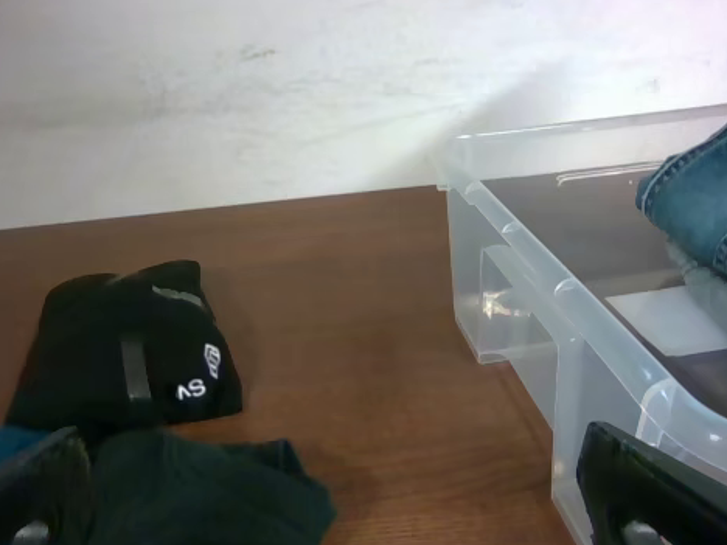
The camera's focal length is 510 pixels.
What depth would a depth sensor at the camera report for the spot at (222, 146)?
0.587 m

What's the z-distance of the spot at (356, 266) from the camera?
0.478 m

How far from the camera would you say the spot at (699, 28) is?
0.576 m

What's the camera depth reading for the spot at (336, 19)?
0.532 m

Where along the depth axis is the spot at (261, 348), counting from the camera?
0.381 m

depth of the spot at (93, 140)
0.568 m

